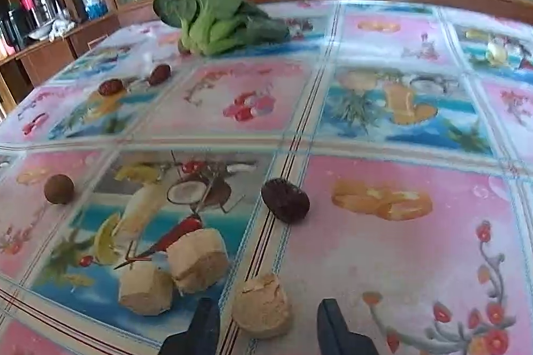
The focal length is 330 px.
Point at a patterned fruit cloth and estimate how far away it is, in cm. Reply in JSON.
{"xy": [406, 116], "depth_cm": 21.3}
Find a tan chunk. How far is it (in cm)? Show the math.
Position in the image: (261, 306)
Endpoints: (247, 280), (273, 337)
Apparent span = √((273 - 247)² + (337 - 280)²) = 63 px
Actual span ≈ 2.4 cm
Distance = focal length × actual span / apparent span = 330 × 2.4 / 63 = 12.6 cm
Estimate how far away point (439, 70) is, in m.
0.259
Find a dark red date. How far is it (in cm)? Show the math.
Position in the image: (284, 200)
Endpoints: (262, 188), (307, 214)
Apparent span = √((307 - 262)² + (214 - 188)²) = 52 px
Actual span ≈ 2.6 cm
Distance = focal length × actual span / apparent span = 330 × 2.6 / 52 = 16.5 cm
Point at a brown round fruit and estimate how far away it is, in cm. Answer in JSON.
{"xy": [59, 188], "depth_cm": 19.6}
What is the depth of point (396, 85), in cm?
24.4
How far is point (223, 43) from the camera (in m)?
0.329
